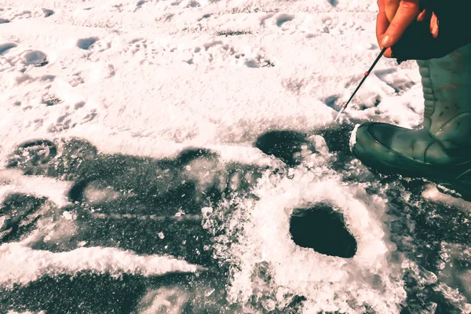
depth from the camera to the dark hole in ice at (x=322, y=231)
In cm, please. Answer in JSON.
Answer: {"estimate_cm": 79.1}
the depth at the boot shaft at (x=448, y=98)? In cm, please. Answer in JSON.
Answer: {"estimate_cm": 74.0}
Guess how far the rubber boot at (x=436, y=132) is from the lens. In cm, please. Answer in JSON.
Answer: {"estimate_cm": 77.7}
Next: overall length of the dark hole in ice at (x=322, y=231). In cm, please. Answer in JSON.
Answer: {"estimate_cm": 14.8}
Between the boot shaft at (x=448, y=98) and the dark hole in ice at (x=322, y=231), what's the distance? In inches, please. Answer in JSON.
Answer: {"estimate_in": 13.9}
